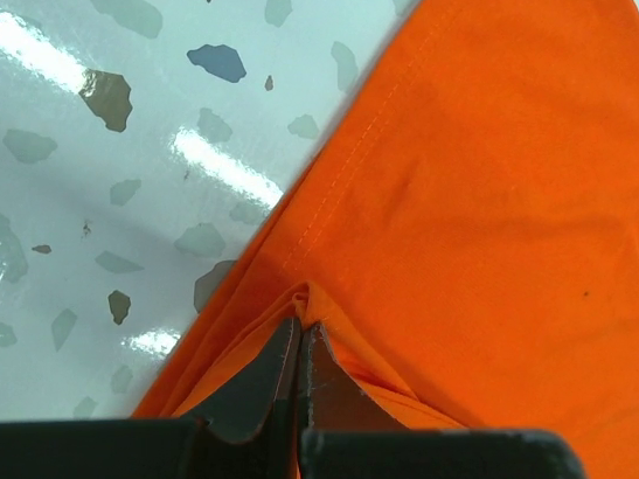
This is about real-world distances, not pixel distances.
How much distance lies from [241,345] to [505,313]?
14.2cm

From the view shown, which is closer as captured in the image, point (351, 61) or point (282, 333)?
point (282, 333)

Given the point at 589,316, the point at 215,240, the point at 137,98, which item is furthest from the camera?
the point at 589,316

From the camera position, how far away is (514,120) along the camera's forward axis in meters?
0.212

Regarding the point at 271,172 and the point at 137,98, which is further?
the point at 271,172

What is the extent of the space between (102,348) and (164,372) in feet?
0.080

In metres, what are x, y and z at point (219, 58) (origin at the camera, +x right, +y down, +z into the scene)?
(-0.034, -0.061, 0.157)

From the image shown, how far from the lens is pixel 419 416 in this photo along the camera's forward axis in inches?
8.89

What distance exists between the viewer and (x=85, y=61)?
142mm

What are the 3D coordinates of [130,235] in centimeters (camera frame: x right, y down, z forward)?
(-6.5, -0.1, 15.8)

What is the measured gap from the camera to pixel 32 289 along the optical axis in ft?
0.491

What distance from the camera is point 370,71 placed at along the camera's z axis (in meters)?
0.180

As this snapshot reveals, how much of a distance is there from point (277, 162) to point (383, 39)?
0.065m

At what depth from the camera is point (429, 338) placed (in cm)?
22.1

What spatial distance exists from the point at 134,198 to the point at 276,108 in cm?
5.9

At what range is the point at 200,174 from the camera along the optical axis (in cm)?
16.3

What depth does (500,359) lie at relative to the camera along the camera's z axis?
0.245 meters

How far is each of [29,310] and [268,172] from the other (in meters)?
0.094

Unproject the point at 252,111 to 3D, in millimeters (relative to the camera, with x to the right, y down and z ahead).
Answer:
(-24, -46, 165)

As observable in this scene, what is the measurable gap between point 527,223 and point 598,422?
16.7 centimetres

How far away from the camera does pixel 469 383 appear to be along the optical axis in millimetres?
239

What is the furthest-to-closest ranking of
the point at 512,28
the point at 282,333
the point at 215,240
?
the point at 512,28 → the point at 215,240 → the point at 282,333
